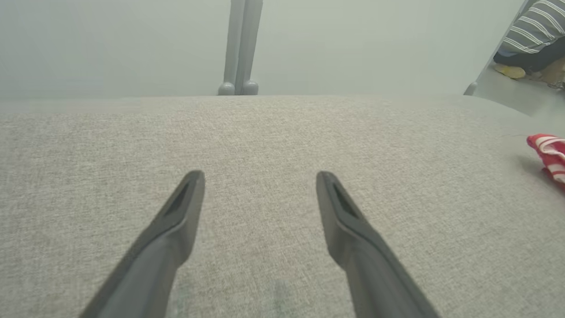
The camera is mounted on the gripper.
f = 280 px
The scene depth at point 283,220 is 0.165 m.
Straight-line distance, point 281,84 to point 534,68: 2.361 m.
Judging by eye, point 78,232 is 0.127 m from the camera.
Seen from the camera, point 180,135 lies at a depth of 0.209 m.
Point 147,306 sits 0.061 m from the camera.
The distance of point 180,135 from point 147,306 is about 0.163 m.
Of point 211,110 and point 281,84, the shallower in depth is point 211,110.
